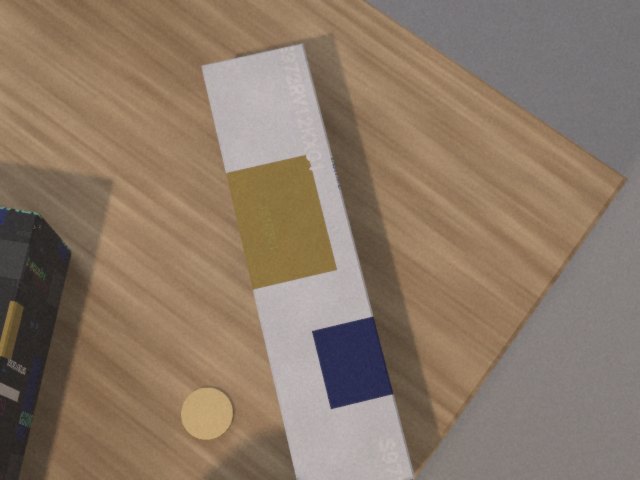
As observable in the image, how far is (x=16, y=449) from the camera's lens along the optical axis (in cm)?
43.9

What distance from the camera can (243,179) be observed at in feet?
1.458

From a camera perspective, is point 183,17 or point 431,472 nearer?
point 183,17

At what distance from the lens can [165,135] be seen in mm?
489

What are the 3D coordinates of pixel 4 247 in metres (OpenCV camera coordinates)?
(-0.119, 0.003, 0.413)

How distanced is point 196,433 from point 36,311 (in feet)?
0.270

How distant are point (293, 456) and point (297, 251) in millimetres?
80

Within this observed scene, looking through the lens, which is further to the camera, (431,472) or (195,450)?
(431,472)

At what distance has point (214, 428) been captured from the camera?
454 millimetres

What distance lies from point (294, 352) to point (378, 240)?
0.076 m

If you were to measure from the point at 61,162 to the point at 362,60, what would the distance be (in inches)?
5.61

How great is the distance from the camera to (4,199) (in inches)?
18.94

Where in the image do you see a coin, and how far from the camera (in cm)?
[207, 413], 45.6 cm

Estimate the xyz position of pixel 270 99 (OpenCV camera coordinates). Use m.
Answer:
(-0.020, -0.058, 0.453)

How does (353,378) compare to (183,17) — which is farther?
(183,17)

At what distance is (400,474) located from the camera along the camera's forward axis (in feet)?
1.361

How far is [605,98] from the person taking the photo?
1.343m

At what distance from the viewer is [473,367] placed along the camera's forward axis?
463 mm
